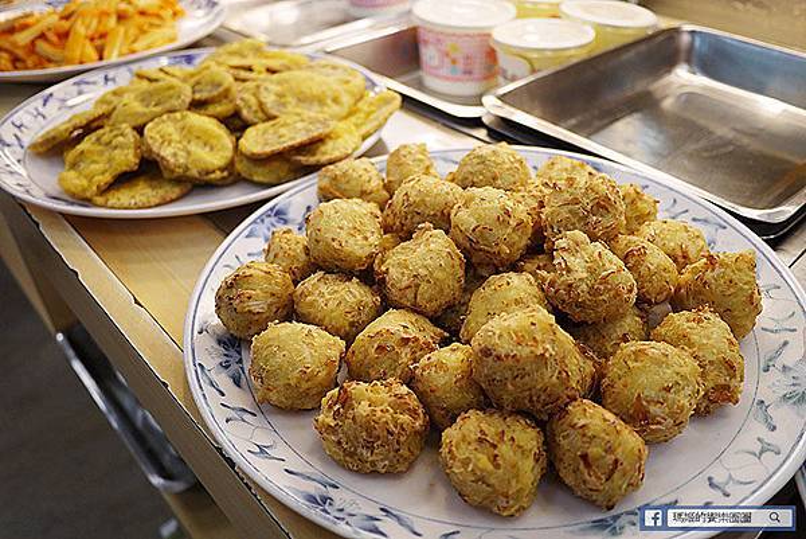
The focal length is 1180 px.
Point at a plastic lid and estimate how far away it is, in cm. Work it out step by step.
Position in the image: (543, 34)
Endpoints: (493, 34), (595, 34)
Span in pixels = 595 − 493 = 102 px
Physical span ≈ 8.8 cm
Distance from the camera = focal length × physical span / span in pixels = 1180 × 8.8 / 102 = 101.8 cm
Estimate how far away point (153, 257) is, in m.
0.787
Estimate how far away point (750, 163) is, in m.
0.910
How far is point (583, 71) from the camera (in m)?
0.990
